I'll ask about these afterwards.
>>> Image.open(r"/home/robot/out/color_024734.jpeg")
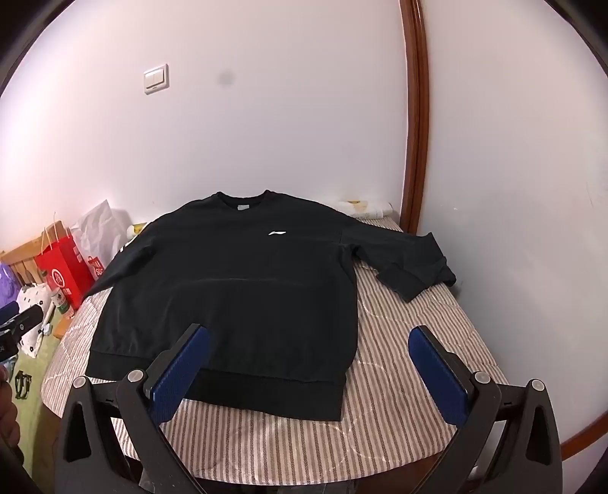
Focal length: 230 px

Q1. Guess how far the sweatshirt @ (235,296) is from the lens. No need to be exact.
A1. From the viewpoint of this photo, the sweatshirt @ (235,296) is 41 cm away.

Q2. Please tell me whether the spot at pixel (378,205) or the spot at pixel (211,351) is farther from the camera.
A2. When the spot at pixel (378,205) and the spot at pixel (211,351) are compared by camera distance, the farther is the spot at pixel (378,205).

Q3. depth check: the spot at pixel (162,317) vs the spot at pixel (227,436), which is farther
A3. Of the spot at pixel (162,317) and the spot at pixel (227,436), the one with the larger depth is the spot at pixel (162,317).

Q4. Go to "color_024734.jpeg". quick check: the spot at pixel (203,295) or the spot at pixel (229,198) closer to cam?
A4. Between the spot at pixel (203,295) and the spot at pixel (229,198), the one more in the foreground is the spot at pixel (203,295).

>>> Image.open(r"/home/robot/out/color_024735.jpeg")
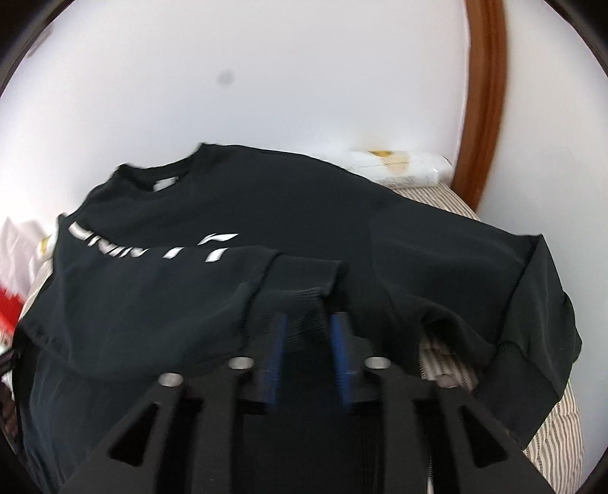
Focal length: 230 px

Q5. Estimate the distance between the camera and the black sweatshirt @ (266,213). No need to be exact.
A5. From the viewpoint of this photo, the black sweatshirt @ (266,213) is 29 cm away.

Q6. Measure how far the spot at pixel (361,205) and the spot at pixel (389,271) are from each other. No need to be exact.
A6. The actual distance between the spot at pixel (361,205) and the spot at pixel (389,271) is close to 11 cm.

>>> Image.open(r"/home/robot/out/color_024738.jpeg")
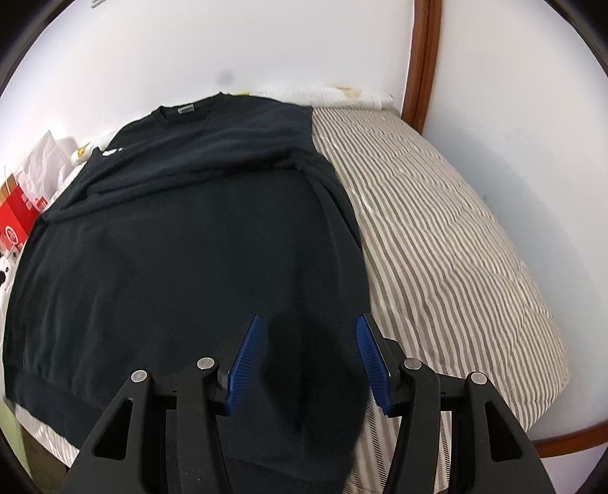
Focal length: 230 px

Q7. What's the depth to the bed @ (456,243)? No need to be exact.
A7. As far as I can tell, the bed @ (456,243) is 21 cm from the camera.

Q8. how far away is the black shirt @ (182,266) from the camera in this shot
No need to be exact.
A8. From where the picture was taken, the black shirt @ (182,266) is about 17 cm away.

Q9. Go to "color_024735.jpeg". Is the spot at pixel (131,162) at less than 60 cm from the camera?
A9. Yes.

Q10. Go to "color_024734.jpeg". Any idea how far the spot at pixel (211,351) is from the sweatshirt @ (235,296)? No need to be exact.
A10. The direct distance between the spot at pixel (211,351) and the sweatshirt @ (235,296) works out to 12 cm.

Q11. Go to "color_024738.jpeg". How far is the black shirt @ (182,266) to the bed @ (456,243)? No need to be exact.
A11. As the crow flies, the black shirt @ (182,266) to the bed @ (456,243) is 26 cm.

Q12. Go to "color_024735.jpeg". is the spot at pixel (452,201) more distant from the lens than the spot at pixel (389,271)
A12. Yes.

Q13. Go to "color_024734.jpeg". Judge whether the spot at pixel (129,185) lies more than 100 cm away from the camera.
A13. No.

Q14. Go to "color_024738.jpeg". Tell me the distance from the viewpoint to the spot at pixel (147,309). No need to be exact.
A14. The spot at pixel (147,309) appears at a camera distance of 15 cm.

